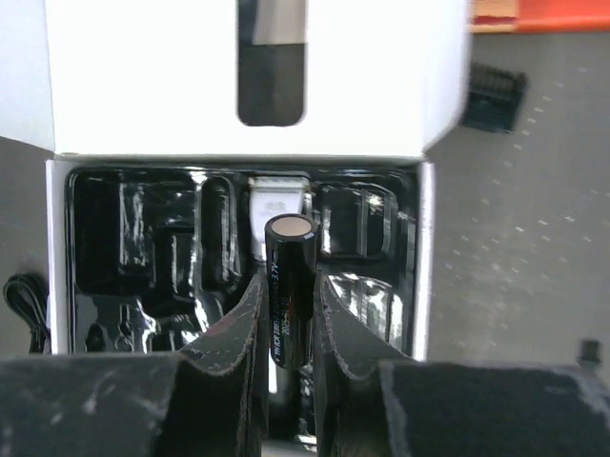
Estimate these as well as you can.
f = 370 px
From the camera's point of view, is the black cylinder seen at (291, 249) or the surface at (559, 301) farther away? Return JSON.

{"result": "surface at (559, 301)"}

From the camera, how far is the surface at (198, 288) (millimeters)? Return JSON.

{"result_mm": 266}

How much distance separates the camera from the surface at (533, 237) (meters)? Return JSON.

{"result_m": 0.265}

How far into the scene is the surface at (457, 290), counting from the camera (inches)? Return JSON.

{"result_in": 11.0}

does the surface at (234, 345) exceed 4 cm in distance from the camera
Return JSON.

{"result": true}

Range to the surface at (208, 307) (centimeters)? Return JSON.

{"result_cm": 26.6}

